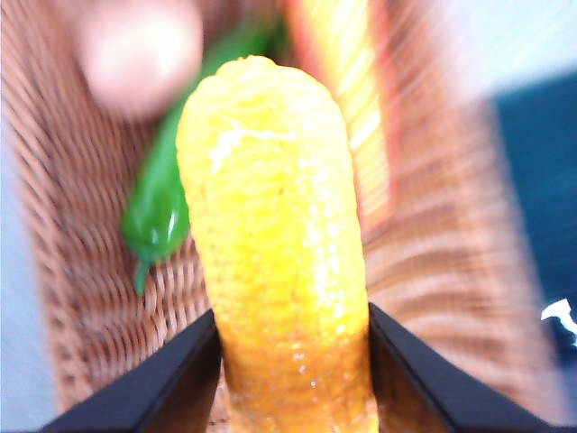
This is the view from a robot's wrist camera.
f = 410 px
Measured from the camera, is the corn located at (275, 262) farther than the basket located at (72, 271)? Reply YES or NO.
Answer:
NO
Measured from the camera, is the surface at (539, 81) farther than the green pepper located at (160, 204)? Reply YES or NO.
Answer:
YES
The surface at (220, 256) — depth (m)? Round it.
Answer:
approximately 0.09 meters
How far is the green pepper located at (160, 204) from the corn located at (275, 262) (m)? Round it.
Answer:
approximately 0.12 meters
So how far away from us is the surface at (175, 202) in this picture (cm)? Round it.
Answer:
approximately 20 centimeters
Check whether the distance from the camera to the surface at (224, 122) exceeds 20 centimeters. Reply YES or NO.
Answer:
NO
